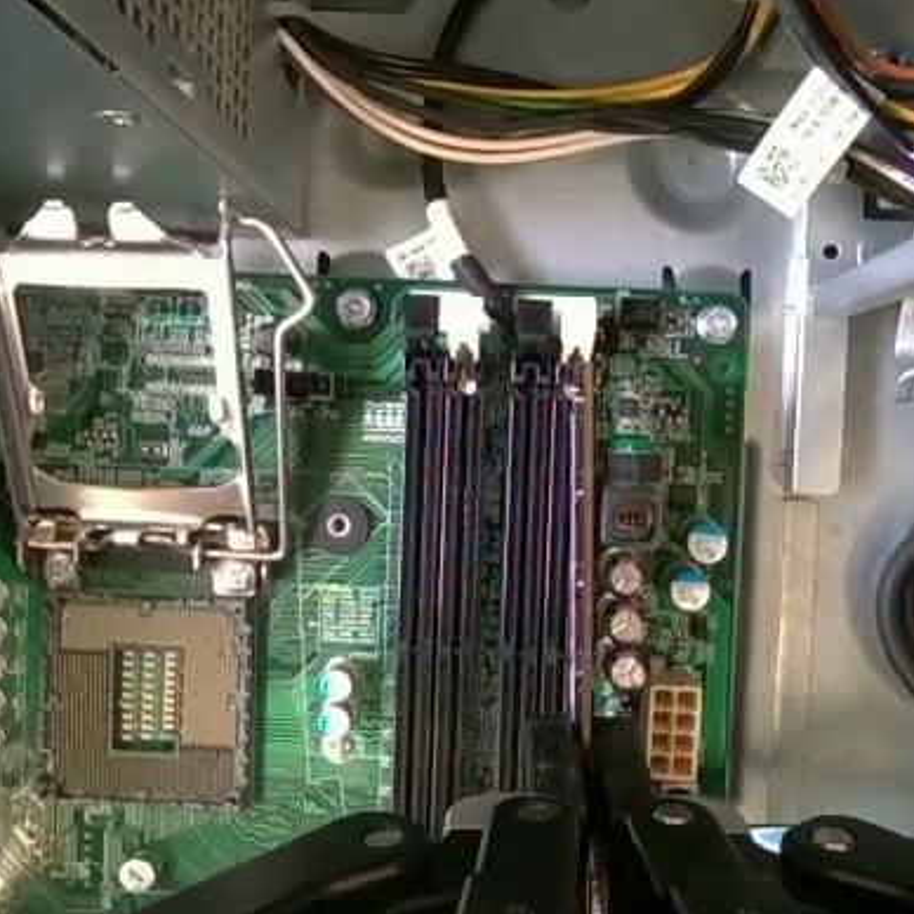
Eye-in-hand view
- Which side of the frame, left or right, would you cut away to lose the open CPU socket while keeping the ram?
- Left
- Bucketing x into two bins where bin 0 is the right half, which does the open CPU socket fall in, column 0 or column 1?
- Column 1
- For a grab at the centre of this view, which way should the robot correct to get the white power connector, right or left?
- Right
